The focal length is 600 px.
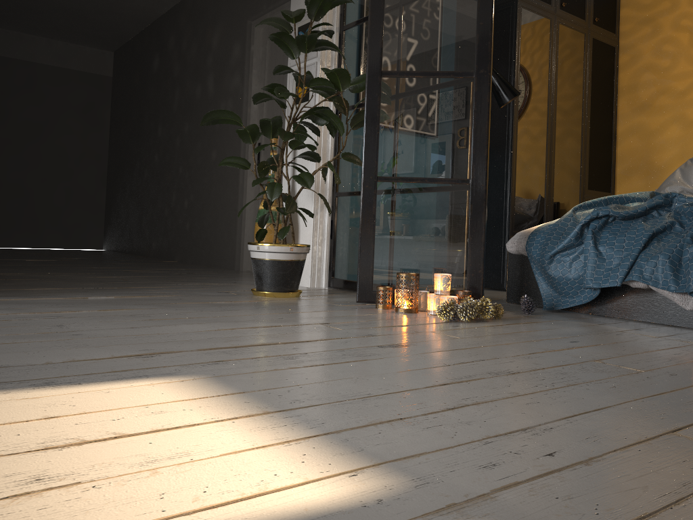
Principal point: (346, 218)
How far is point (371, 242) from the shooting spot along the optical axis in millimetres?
3112

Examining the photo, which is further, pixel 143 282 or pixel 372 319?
pixel 143 282

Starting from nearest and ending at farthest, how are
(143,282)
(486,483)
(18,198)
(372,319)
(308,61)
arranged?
(486,483)
(372,319)
(143,282)
(308,61)
(18,198)

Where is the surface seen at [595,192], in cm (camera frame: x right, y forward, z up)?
(210, 507, 22)

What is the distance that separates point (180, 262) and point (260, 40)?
98.5 inches

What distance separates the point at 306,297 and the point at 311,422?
2272mm

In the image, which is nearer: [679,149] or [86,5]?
[679,149]

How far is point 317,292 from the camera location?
3.72m

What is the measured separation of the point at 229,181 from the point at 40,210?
4323 millimetres

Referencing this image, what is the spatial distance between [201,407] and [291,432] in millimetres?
225

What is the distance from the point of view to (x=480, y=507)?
788 mm

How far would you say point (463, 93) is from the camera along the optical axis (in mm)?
3087

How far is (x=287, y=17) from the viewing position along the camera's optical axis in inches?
136

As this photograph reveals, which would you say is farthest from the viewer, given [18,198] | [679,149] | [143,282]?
[18,198]

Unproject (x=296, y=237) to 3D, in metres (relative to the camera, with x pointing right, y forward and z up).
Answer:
(-0.35, 4.20, -0.13)

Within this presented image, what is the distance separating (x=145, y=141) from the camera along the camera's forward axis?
7.66 metres

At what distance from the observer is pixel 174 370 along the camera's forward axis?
58.7 inches

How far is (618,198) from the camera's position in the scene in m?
3.33

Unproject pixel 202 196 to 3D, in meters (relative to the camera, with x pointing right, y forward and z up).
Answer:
(-1.47, 6.13, 0.23)

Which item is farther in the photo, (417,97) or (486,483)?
(417,97)

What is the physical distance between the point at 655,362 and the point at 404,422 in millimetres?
1123

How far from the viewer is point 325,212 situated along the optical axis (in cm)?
409

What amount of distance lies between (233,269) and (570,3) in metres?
3.66
